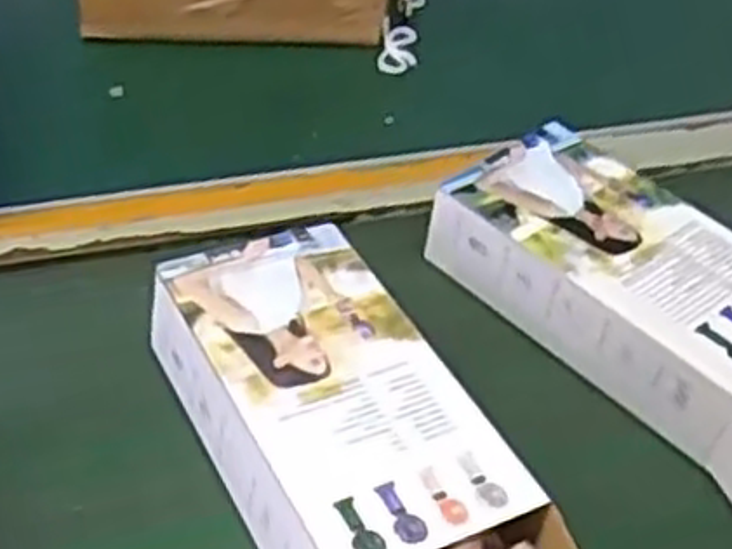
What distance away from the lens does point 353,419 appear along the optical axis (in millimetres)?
475

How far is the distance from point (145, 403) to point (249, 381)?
8.2 cm

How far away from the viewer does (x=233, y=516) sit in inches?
19.28

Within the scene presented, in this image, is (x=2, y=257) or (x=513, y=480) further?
(x=2, y=257)

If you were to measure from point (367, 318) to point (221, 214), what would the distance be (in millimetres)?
160

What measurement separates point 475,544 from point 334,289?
0.478 ft

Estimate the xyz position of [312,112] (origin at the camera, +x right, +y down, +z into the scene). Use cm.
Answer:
(-3.5, -10.3, 73.0)

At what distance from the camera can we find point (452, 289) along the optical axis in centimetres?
62.2

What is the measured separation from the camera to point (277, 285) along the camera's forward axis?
52.6 cm

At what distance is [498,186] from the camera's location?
0.602 meters

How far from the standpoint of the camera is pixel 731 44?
87.3 centimetres

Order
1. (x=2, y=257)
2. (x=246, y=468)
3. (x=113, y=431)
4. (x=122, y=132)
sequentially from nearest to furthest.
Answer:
(x=246, y=468), (x=113, y=431), (x=2, y=257), (x=122, y=132)

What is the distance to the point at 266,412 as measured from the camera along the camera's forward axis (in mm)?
470

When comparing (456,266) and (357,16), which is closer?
(456,266)

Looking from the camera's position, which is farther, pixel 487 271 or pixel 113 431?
pixel 487 271

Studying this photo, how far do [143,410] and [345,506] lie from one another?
14.0 cm

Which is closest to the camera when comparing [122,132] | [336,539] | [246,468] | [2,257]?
[336,539]

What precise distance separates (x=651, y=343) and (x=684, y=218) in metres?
0.088

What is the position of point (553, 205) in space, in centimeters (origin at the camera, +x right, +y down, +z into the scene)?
(9.7, -3.5, 59.4)

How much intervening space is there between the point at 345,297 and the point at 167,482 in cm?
11.9

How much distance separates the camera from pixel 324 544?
42.6 centimetres

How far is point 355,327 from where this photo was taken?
0.514m

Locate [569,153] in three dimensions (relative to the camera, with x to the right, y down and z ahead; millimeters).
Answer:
(110, -65, 629)
